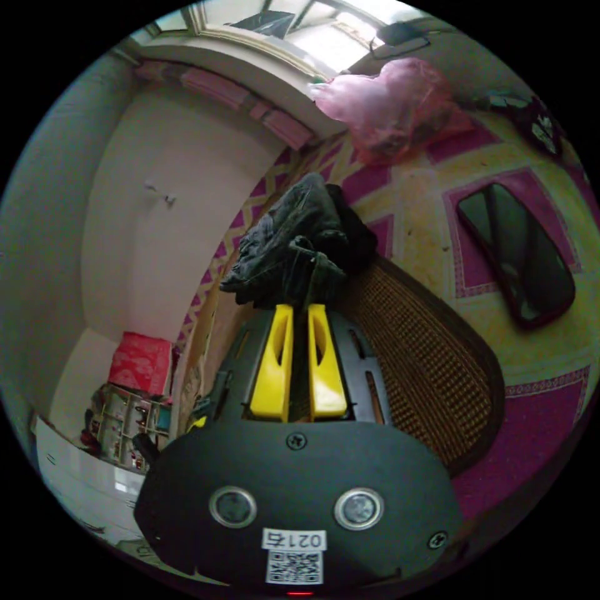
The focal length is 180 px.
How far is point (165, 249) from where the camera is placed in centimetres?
249.0

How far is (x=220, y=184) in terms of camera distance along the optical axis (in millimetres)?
2159

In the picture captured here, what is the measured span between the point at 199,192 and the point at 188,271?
1421 mm

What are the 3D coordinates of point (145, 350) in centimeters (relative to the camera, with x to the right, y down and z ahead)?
(-357.0, 111.0, 324.1)

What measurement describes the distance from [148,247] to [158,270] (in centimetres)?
48.0

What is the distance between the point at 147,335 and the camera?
3.428 meters

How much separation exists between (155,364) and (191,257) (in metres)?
2.687

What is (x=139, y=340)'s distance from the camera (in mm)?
3266

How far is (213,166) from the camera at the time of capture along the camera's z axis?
1947 millimetres

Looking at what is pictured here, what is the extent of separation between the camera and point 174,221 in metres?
2.262

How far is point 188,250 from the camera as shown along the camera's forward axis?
2645mm

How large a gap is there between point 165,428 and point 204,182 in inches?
195.66

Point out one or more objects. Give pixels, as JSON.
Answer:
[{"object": "jeans", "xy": [309, 265]}, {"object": "dark phone", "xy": [519, 256]}]

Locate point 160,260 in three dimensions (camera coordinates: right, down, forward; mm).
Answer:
(-2400, -762, 2568)

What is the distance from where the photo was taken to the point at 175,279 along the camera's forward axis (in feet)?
9.460
